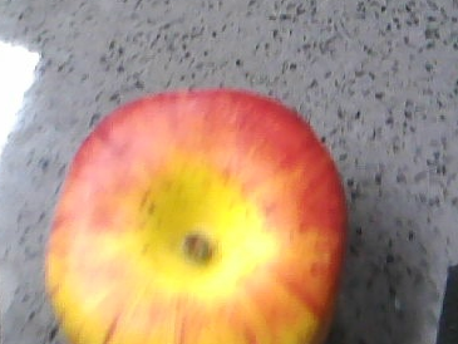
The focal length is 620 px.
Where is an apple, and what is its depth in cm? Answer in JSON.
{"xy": [196, 246], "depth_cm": 12.2}
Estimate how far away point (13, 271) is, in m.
0.185
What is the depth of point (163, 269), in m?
0.121
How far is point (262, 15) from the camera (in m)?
0.206
